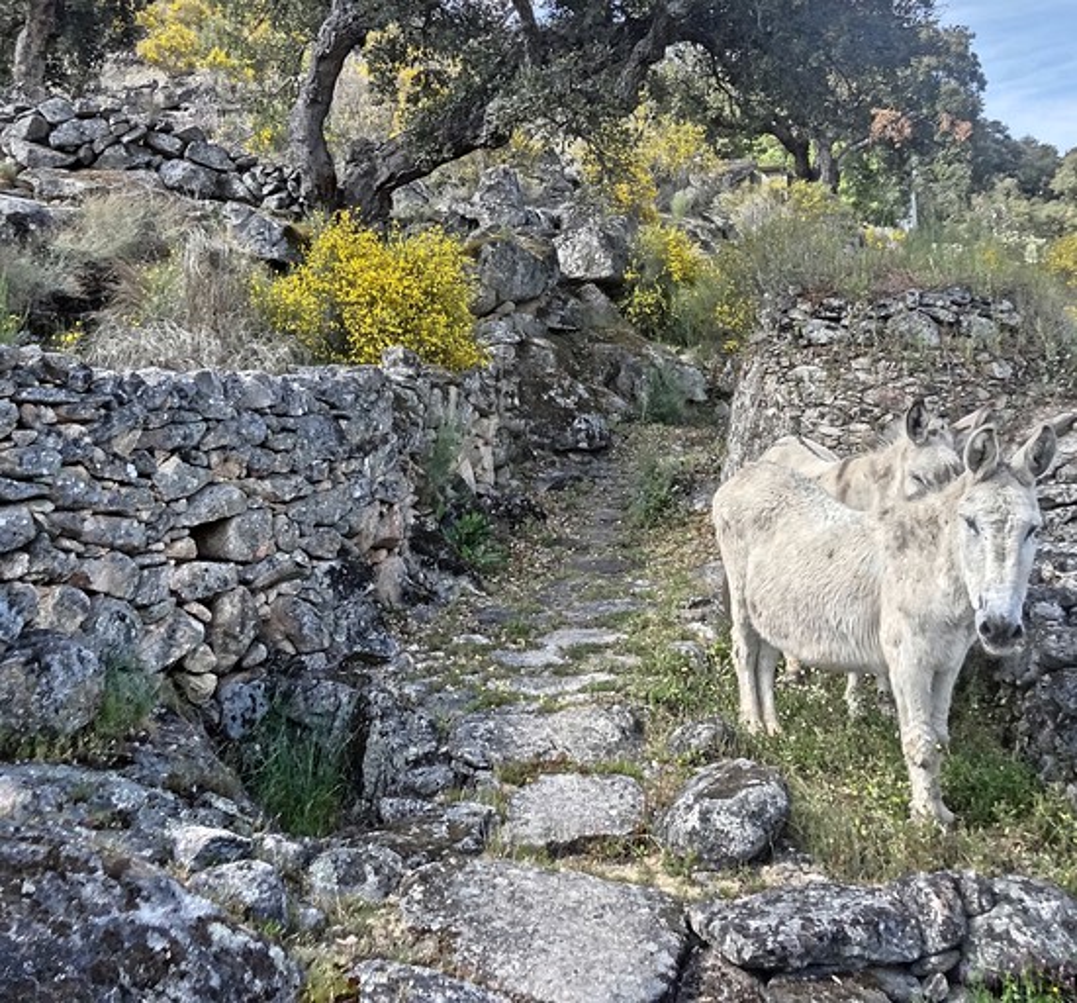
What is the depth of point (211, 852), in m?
3.840
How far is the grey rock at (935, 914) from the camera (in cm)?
387.1
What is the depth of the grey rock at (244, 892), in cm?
352.0
